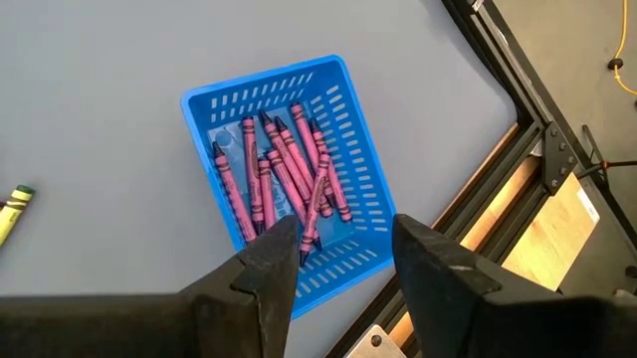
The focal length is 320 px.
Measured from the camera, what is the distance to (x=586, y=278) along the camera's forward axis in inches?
67.49

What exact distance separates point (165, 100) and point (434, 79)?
24.9 centimetres

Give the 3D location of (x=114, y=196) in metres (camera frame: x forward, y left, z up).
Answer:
(0.221, 0.139, -0.012)

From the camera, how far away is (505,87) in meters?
0.355

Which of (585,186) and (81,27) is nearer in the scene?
(81,27)

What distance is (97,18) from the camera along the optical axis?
8.76 inches

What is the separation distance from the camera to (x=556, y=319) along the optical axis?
0.045m

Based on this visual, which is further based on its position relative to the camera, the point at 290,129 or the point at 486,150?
the point at 486,150

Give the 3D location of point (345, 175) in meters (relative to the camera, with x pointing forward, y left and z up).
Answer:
(0.266, -0.023, 0.003)

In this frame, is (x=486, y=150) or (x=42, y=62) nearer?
(x=42, y=62)

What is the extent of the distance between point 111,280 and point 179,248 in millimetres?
47

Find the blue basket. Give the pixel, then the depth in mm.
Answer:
[350,104], 233 mm

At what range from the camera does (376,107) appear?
300mm

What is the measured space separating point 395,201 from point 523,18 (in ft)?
5.967

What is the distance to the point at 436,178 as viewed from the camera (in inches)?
12.60

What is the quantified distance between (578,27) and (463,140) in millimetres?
2089

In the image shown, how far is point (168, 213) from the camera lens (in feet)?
0.764

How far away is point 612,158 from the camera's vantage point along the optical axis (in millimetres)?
1834
